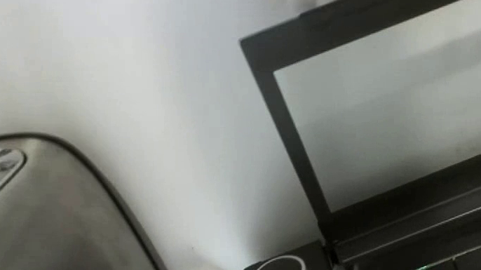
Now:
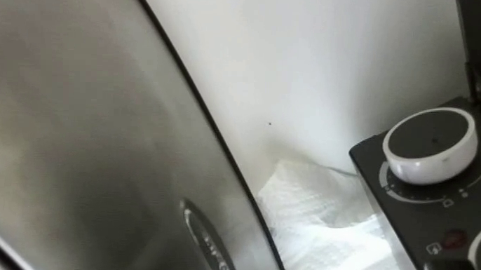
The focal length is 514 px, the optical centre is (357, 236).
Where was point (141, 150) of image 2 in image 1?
out of view
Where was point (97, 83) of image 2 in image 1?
[67, 267]
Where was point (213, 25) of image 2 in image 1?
[154, 195]
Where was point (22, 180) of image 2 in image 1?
out of view
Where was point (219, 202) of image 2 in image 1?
out of view
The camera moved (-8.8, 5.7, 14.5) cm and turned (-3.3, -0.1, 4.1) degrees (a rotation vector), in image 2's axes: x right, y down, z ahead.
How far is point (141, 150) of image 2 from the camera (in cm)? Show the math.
Same point in image 1: out of view, so can't triangulate
Depth: about 15.6 cm
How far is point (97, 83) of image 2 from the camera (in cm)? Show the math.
Same point in image 1: (67, 267)
Lens distortion: small
Corrected for the turn = (67, 267) rotated by (3.3, 0.1, -4.1) degrees = (71, 258)
Shift in y = 258 - 83 = 175 px
Pixels from centre = 258 - 236 = 22 px
Depth = (focal length * move down - pixels from centre * move ahead) / shift = (514 * 5.7 - 22 * 14.5) / 175 = (2929.8 - 319) / 175 = 2610.8 / 175 = 14.9 cm
